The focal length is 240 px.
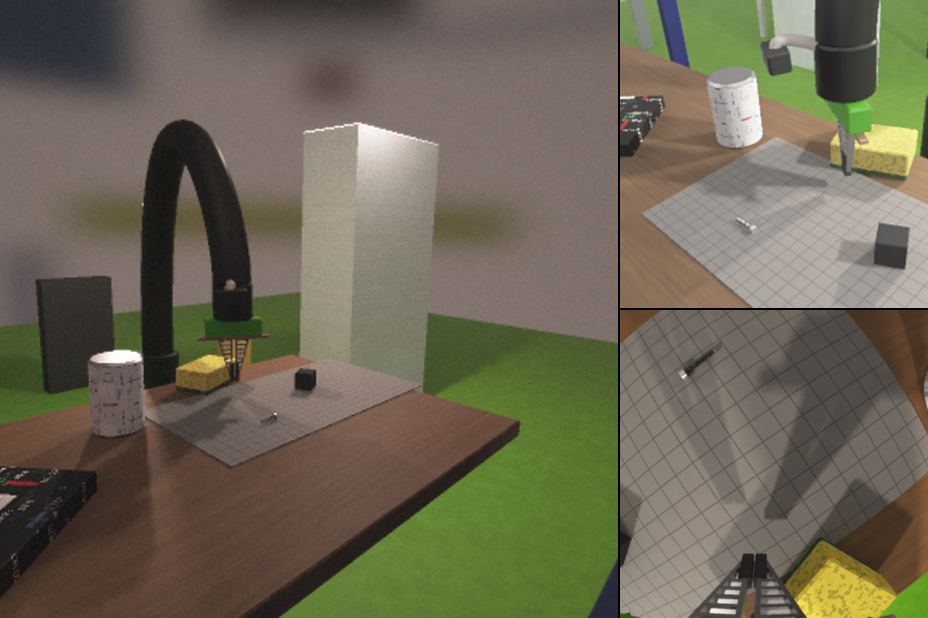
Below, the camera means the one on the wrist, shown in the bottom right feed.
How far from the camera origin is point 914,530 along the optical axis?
0.18 m

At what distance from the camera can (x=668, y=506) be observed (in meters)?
0.17

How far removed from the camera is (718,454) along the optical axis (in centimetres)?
17.3

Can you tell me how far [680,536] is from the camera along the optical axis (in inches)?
6.97

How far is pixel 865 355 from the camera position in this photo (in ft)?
0.55

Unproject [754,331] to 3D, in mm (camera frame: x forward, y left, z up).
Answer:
(166, 15, 103)

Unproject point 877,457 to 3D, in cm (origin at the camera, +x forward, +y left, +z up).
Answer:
(17.4, -8.0, 0.5)

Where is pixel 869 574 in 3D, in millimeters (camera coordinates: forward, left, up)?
(151, -69, -80)

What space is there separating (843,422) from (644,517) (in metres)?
0.18

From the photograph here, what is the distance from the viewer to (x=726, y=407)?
0.17 m

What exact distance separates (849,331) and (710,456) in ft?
0.49

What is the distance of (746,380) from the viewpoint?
16.9cm

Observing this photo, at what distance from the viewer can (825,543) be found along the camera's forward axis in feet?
0.54

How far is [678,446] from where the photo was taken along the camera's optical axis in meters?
0.17
